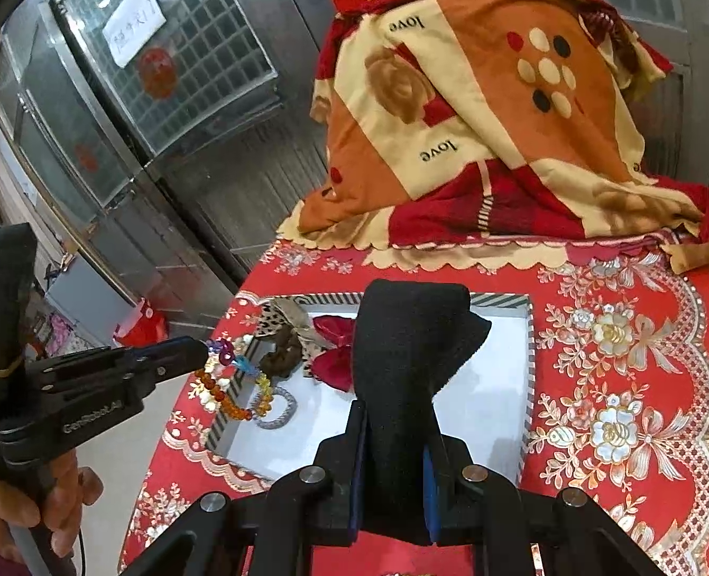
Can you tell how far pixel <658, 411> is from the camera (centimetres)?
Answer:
The depth is 18.3cm.
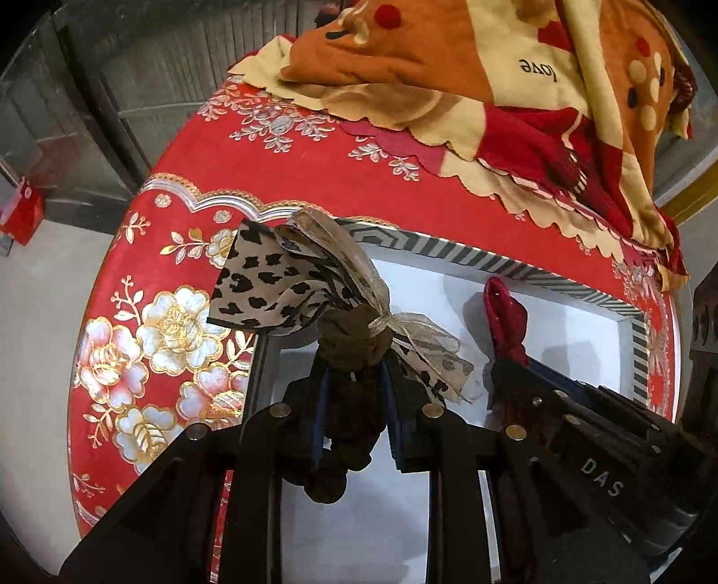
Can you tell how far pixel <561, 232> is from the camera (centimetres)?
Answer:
The depth is 21.0cm.
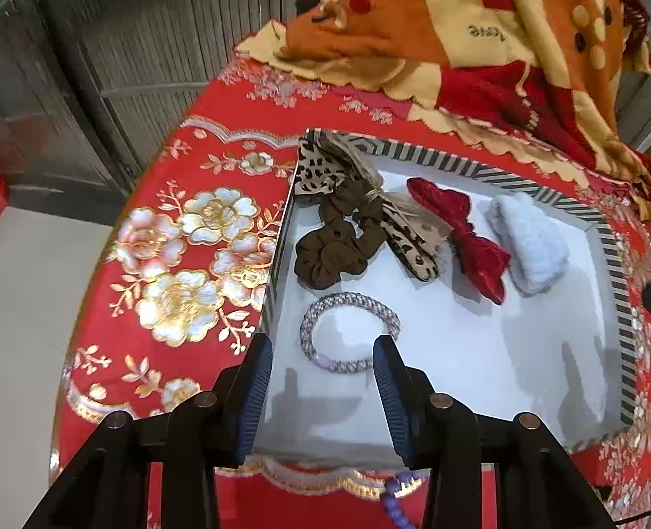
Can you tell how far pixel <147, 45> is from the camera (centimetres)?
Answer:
The depth is 52.6cm.
